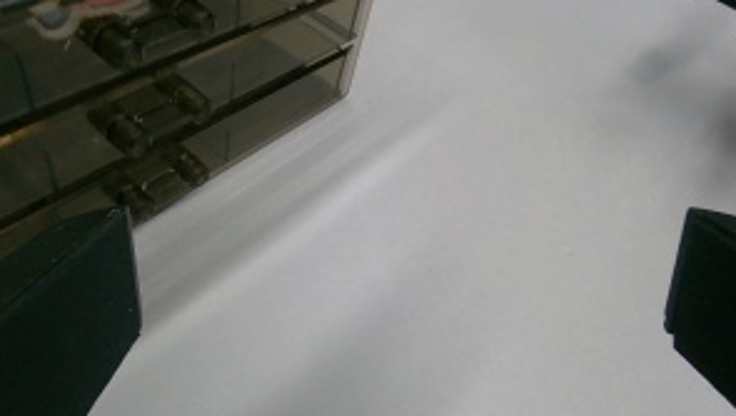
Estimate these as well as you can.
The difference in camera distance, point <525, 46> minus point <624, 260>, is 102 mm.
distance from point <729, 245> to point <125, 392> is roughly 167 mm
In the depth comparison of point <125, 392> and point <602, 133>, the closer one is point <125, 392>.
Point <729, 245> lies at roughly 77 mm from the camera.
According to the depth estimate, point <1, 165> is 142 mm from the camera.
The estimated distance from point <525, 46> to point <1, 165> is 320 mm.
